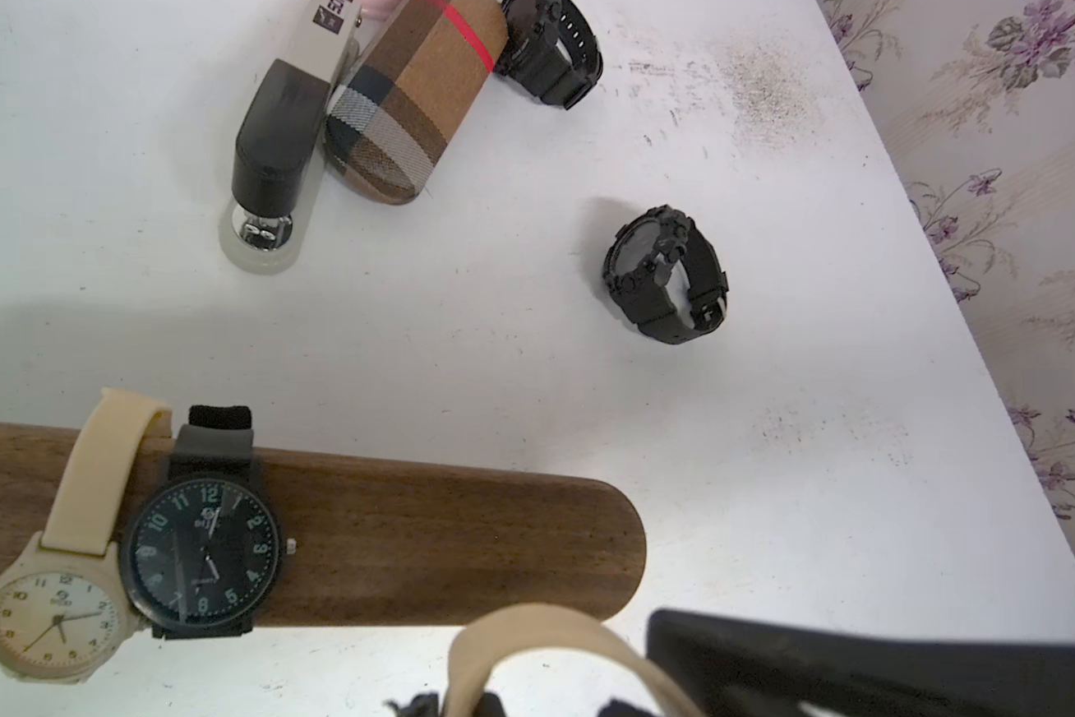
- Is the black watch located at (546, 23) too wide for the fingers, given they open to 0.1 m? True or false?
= False
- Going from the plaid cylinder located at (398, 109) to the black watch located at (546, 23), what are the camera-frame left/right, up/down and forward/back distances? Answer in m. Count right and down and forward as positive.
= +0.082, -0.071, +0.045
